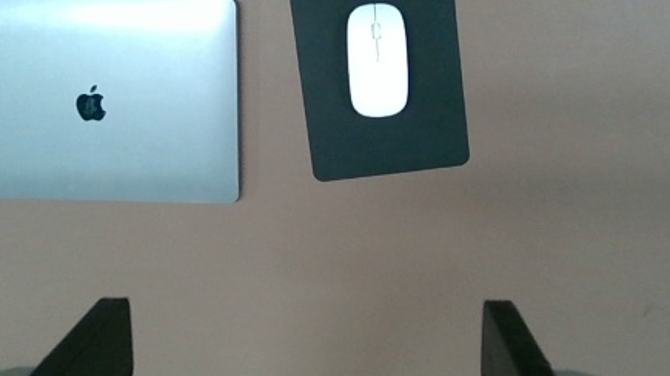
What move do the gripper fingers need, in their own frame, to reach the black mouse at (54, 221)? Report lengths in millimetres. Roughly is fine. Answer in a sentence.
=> I don't see any black mouse in this image.
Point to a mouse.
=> (379, 60)
